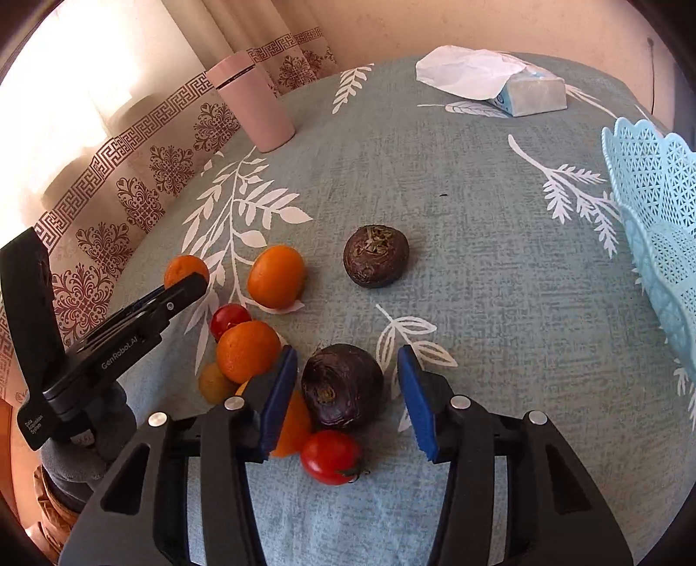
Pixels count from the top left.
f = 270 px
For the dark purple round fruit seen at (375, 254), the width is 3.7 centimeters.
